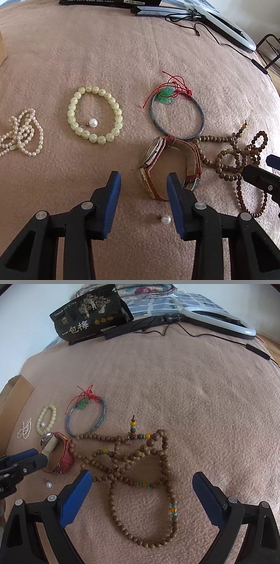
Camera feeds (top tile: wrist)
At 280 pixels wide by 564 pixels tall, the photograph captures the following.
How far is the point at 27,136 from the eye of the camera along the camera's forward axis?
12.2 centimetres

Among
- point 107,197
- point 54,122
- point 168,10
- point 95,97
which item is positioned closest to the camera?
point 107,197

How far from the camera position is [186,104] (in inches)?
7.24

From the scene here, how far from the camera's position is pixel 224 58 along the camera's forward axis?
268 mm

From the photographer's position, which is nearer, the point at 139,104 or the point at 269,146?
the point at 139,104

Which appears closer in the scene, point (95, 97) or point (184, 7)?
point (95, 97)

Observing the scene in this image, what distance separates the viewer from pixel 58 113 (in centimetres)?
13.9

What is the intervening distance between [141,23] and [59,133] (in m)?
0.247

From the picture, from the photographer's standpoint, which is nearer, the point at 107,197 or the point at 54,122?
the point at 107,197

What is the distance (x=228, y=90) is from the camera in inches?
8.71

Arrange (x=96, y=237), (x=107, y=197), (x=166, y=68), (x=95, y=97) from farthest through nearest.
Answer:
(x=166, y=68), (x=95, y=97), (x=107, y=197), (x=96, y=237)

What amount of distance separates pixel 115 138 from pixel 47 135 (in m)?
0.067

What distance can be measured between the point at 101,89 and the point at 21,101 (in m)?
0.095

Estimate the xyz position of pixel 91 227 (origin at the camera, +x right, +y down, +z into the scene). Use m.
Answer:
(-0.024, 0.044, 0.067)

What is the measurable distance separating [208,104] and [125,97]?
11.2 centimetres

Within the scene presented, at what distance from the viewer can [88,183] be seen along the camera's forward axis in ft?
0.409

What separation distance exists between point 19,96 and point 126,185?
0.501 ft

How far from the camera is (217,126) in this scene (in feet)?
0.604

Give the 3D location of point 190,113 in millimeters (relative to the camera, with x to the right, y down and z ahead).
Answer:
(61, -32, 180)

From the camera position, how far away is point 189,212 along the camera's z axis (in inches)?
2.91

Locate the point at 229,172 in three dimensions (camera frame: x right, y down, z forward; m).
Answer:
(0.108, 0.039, 0.164)

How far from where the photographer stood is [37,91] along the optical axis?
0.140 meters
